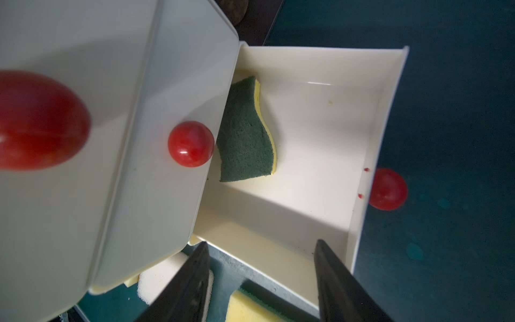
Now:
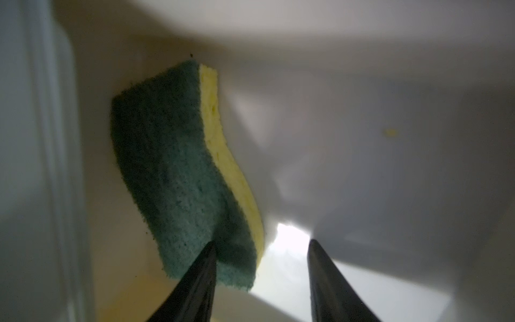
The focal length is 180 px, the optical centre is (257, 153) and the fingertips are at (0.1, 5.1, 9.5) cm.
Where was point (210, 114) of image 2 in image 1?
[256, 99]
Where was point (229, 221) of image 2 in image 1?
[263, 138]
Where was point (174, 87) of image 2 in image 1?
[244, 86]
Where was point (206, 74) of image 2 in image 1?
[256, 83]
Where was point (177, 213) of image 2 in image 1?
[236, 141]
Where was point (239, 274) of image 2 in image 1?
[266, 167]
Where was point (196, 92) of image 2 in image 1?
[253, 87]
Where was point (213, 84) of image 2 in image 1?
[258, 88]
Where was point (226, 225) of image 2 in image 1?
[261, 141]
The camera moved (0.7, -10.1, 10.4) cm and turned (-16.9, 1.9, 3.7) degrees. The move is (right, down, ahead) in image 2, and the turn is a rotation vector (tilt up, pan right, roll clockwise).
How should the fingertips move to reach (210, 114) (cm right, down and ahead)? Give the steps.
Match in image 1: (256, 99)
Lens distortion: small, but non-square pixels can throw off triangulation
Estimated depth ≈ 9.4 cm
Right of the camera = (x − centre x) × depth / focal length = (210 − 257) × 9.4 / 180 = -2.5 cm
Down from the camera = (y − centre y) × depth / focal length = (114 − 153) × 9.4 / 180 = -2.0 cm
From the fingertips = (right, down, depth) − fingertips = (-2.5, -2.0, 9.4) − (0.1, 5.1, 9.5) = (-2.6, -7.1, -0.1) cm
Is that point where the fingertips would close? no
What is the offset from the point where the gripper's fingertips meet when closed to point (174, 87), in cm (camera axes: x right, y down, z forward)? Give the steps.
Match in image 1: (244, 86)
Lens distortion: small, but non-square pixels can throw off triangulation
Estimated depth ≈ 9.0 cm
Right of the camera ≈ -4.2 cm
Down from the camera ≈ -3.1 cm
From the fingertips = (right, down, depth) − fingertips = (-4.2, -3.1, 9.0) − (0.1, 5.1, 9.5) = (-4.3, -8.2, -0.5) cm
Is that point where the fingertips would close? no
